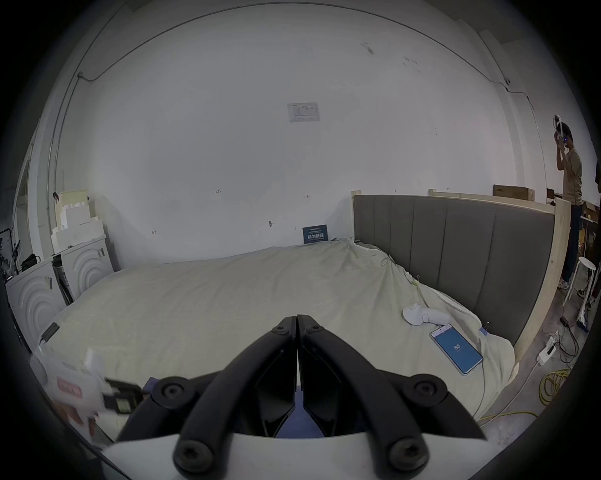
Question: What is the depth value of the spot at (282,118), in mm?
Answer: 1061 mm

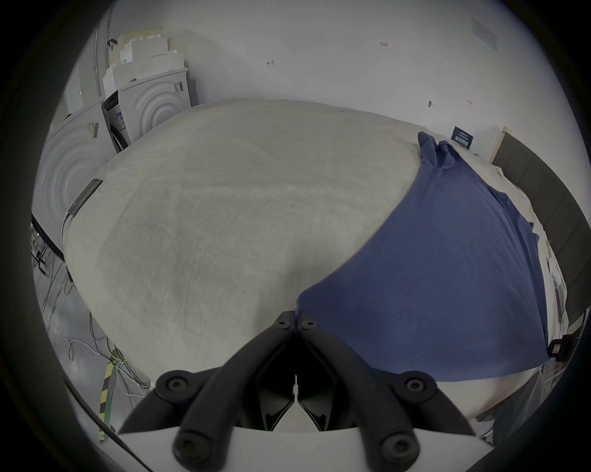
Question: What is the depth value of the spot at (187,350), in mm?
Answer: 108 mm

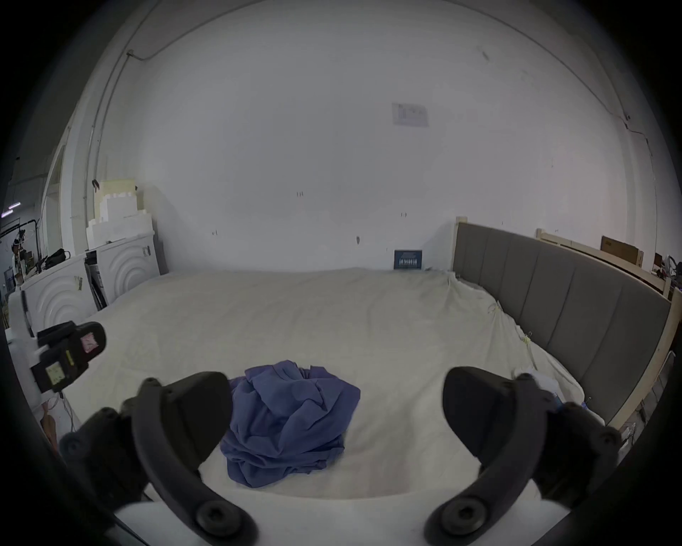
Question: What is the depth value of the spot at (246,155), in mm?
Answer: 1041 mm

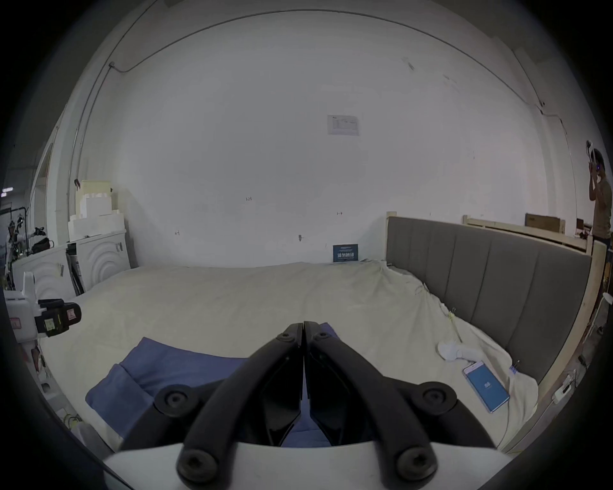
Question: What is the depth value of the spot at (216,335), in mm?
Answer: 473 mm

